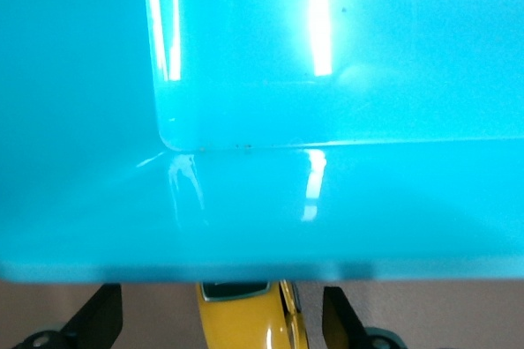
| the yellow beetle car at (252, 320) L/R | right |
